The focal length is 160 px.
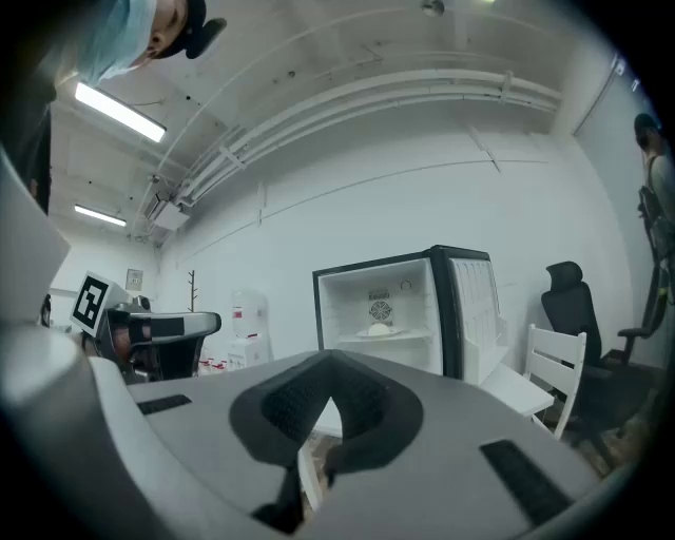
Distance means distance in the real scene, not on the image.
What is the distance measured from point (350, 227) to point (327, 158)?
0.870 meters

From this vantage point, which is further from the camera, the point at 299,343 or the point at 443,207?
the point at 299,343

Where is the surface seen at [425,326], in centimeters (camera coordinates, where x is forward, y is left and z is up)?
(55.0, -36.3, -21.9)

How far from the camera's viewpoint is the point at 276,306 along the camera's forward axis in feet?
4.607

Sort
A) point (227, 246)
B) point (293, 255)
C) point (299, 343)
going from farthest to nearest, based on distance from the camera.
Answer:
1. point (227, 246)
2. point (293, 255)
3. point (299, 343)

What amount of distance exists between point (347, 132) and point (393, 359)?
2101 millimetres

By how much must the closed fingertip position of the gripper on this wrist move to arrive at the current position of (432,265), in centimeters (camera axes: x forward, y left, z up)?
(31.2, -30.0, 6.9)

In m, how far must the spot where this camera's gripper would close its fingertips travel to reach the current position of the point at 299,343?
1.321

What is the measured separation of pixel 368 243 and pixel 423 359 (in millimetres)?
881

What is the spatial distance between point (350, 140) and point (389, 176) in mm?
662

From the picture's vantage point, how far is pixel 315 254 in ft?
4.408

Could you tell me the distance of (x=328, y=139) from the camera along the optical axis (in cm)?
150.5

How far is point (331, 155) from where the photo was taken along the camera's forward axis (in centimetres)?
145.3

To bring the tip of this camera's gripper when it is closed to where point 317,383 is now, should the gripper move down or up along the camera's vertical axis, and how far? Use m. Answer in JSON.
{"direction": "down", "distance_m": 0.019}

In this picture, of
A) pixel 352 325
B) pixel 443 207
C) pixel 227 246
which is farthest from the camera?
pixel 227 246

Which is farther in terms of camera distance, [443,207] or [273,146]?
[273,146]

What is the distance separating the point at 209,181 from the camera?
5.348 ft

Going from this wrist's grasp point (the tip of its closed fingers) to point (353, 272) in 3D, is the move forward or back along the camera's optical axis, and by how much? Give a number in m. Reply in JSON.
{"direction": "forward", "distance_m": 0.413}

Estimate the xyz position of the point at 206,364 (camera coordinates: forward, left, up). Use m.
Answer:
(1.363, 1.456, -1.076)

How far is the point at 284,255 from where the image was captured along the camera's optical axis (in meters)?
1.465

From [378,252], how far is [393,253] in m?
0.119

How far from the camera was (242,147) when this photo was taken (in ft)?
4.379

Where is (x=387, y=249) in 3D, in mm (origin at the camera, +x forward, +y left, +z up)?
(1148, -410, 161)

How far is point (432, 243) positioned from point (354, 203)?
2.340 ft

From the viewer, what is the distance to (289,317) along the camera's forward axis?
4.384 ft

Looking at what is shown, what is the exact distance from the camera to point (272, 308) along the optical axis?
4.650 ft

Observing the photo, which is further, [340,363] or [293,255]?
[293,255]
